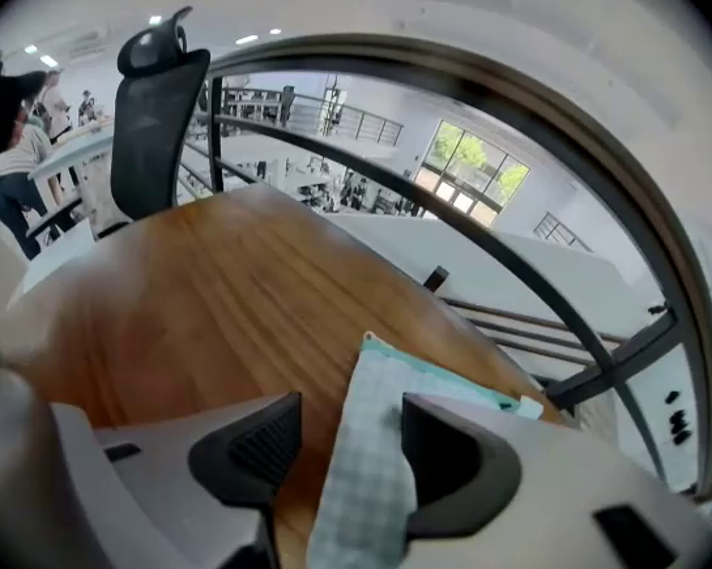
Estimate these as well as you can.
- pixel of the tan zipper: not in this picture
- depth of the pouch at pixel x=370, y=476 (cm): 9.1
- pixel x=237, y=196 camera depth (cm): 26.8
